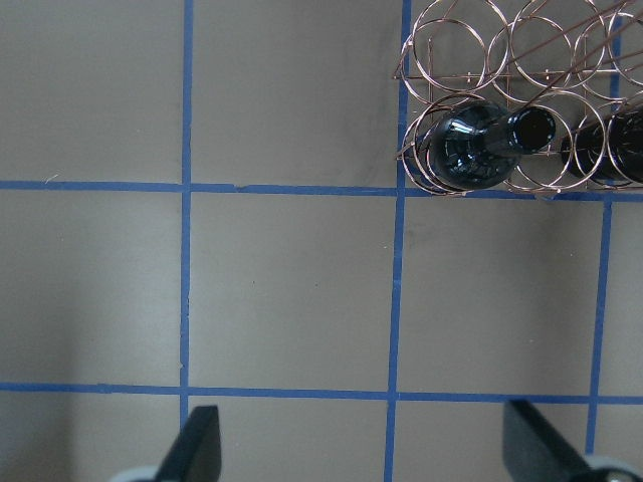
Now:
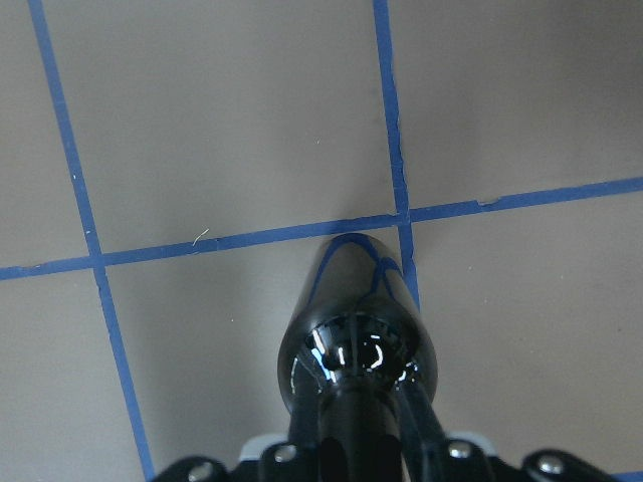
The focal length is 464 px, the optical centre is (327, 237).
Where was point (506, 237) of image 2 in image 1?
[250, 211]
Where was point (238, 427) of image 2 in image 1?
[53, 319]
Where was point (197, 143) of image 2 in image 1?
[61, 117]
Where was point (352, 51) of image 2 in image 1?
[167, 79]
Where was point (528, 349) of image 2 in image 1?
[258, 290]
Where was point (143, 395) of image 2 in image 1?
out of view
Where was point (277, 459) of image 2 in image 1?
on the gripper
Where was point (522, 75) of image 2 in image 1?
[268, 112]
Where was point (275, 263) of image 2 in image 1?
[98, 204]
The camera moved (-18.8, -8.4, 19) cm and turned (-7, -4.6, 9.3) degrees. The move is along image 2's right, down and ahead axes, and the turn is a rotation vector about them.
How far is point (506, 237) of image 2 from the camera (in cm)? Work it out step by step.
In image 1: (250, 211)
Lens distortion: small
Without the rotation = (250, 211) rotated by (7, 4.6, -9.3) degrees = (279, 164)
Disparity in x = 279 − 506 = -227 px
Pixels from centre = 279 − 327 = -48 px
Depth = (focal length × move right − pixels from centre × move ahead) ÷ disparity = (464 × (-18.8) − (-48) × 19) ÷ (-227) = (-8723.2 − (-912)) ÷ (-227) = -7811.2 ÷ (-227) = 34.4 cm
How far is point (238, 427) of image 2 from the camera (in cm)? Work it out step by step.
In image 1: (53, 319)
Lens distortion: small
Without the rotation = (53, 319) rotated by (7, 4.6, -9.3) degrees = (117, 297)
Disparity in y = 297 − 427 = -130 px
Pixels from centre = 297 − 237 = 60 px
Depth = (focal length × move down − pixels from centre × move ahead) ÷ disparity = (464 × (-8.4) − 60 × 19) ÷ (-130) = (-3897.6 − 1140) ÷ (-130) = -5037.6 ÷ (-130) = 38.8 cm
